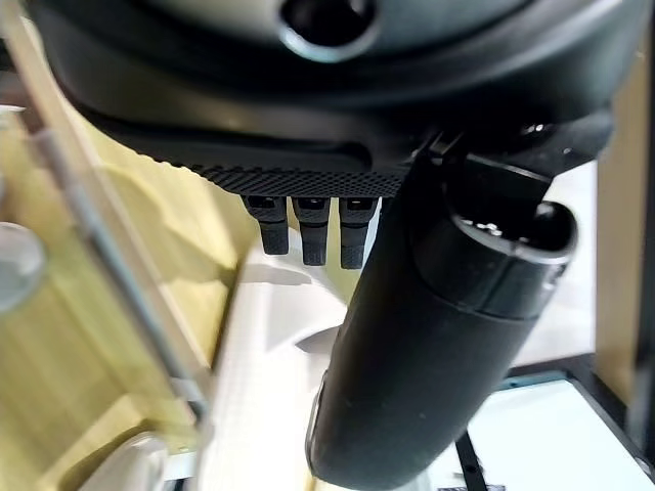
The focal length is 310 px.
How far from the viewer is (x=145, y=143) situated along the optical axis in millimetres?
56

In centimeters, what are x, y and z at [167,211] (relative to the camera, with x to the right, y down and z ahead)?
(-10.6, -2.8, 18.7)

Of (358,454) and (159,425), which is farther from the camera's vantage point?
(159,425)

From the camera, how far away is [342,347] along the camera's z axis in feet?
0.247

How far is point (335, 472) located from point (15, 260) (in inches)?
19.03

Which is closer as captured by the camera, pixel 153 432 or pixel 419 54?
pixel 419 54

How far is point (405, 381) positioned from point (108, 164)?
17.4cm

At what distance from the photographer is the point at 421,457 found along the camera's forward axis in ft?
0.252

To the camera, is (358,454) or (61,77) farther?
(358,454)

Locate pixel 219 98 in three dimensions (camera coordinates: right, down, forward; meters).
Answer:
(-0.019, -0.024, 0.047)

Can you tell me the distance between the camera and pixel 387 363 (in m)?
0.064

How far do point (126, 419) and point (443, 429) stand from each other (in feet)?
1.977

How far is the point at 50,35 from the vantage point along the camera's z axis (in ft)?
0.138

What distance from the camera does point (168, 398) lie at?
52.5cm

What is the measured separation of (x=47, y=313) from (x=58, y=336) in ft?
0.114

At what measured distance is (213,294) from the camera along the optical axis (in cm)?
20.5

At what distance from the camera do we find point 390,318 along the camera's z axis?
6.1cm
